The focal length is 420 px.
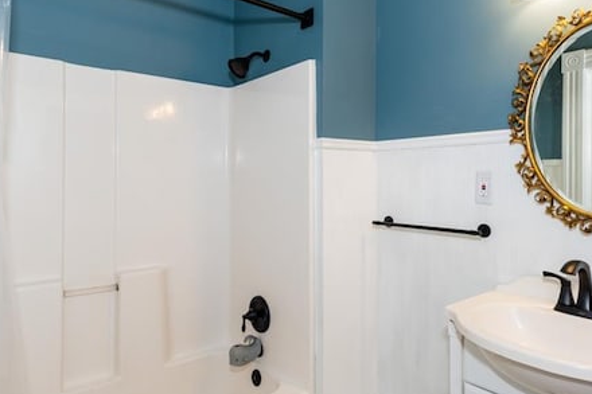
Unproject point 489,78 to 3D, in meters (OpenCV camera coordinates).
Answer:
(0.68, -0.42, 1.48)

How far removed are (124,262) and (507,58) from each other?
173 centimetres

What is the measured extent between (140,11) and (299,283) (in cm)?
144

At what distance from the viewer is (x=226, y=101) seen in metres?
2.20

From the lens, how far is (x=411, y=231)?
1731 mm

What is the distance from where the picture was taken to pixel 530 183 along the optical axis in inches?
53.4

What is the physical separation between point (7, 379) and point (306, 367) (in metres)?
1.01

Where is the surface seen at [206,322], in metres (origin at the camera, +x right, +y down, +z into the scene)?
(-0.45, 0.63, 2.13)

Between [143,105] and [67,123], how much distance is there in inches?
12.8

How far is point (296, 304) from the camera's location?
5.78 feet

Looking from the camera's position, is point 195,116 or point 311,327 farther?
point 195,116

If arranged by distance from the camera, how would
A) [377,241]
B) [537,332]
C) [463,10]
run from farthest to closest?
1. [377,241]
2. [463,10]
3. [537,332]

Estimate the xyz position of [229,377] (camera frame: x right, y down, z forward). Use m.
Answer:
(-0.32, 0.88, 2.07)

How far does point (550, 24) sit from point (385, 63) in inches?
26.4

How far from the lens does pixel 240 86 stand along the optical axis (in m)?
2.13

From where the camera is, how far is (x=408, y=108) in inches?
68.9

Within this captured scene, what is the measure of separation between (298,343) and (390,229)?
0.62 metres

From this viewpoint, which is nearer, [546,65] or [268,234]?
[546,65]

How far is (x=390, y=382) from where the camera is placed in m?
1.82

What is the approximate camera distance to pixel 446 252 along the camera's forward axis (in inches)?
63.3

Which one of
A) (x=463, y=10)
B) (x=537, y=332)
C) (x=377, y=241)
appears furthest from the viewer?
(x=377, y=241)

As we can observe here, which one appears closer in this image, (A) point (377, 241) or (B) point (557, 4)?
(B) point (557, 4)

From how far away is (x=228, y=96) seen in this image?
220 cm
